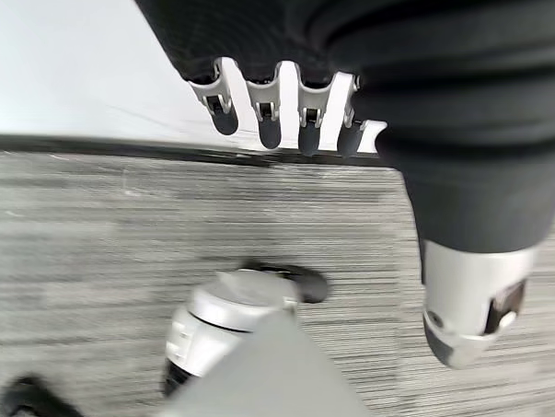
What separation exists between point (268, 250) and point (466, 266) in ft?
1.626

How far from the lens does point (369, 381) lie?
543 millimetres

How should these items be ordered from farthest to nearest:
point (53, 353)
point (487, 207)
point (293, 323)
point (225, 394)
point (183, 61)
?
point (53, 353) → point (293, 323) → point (225, 394) → point (183, 61) → point (487, 207)

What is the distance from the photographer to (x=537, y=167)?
0.167 feet

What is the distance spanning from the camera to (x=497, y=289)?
0.232ft

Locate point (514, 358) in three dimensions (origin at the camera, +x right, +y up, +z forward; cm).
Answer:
(51.1, -32.4, 58.4)

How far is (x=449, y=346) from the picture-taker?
4.93 inches

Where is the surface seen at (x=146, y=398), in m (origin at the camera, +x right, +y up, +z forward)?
(-0.229, -0.333, 0.498)

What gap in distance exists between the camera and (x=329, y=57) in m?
0.068

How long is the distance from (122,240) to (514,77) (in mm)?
593

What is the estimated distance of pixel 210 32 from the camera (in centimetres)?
9.6

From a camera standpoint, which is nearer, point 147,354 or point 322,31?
point 322,31

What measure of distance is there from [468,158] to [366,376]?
0.612 meters

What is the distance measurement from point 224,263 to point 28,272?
1.099 feet

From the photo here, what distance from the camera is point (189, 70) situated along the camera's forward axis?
12.4cm

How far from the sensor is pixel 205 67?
4.76 inches

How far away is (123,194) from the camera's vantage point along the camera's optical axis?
550 mm

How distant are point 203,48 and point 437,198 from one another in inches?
3.57

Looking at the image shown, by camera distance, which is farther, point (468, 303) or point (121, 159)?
point (121, 159)

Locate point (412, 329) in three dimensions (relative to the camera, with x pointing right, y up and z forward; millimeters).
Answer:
(276, -246, 565)

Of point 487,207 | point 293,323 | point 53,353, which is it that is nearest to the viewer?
point 487,207

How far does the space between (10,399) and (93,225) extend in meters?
0.316

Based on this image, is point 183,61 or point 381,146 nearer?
point 381,146
